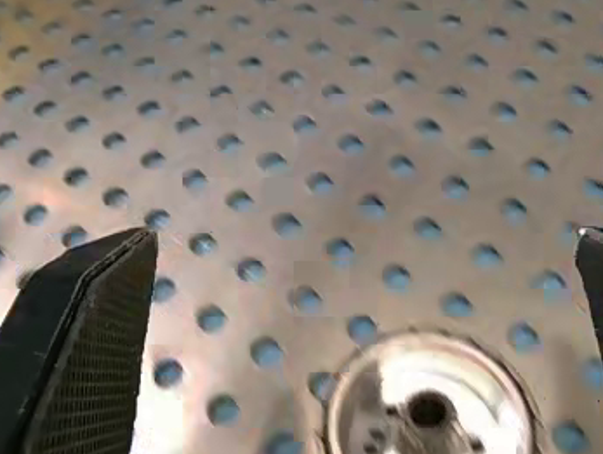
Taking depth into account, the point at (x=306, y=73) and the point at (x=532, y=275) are 9.1 centimetres apart.
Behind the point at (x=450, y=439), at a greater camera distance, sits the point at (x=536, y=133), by 6.9 centimetres.
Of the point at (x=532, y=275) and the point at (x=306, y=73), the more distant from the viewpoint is the point at (x=306, y=73).
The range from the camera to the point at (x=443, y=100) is 19.5 centimetres.
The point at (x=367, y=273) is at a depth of 16.6 centimetres.
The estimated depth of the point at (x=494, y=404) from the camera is 11.8 centimetres.
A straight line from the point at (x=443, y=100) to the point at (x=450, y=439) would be 10.8 centimetres long.
